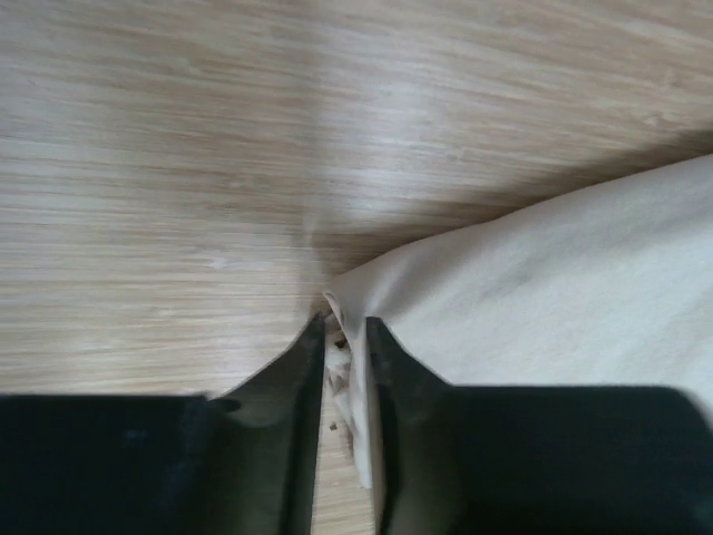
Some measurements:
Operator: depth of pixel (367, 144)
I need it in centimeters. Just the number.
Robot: 15.2
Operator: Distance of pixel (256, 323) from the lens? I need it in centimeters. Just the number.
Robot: 18.6
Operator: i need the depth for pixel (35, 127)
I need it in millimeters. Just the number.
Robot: 122
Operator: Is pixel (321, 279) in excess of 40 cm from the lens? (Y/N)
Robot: N.
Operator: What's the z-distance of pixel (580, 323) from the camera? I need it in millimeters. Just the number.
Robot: 202
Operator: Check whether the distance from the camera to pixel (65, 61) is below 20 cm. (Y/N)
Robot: Y.
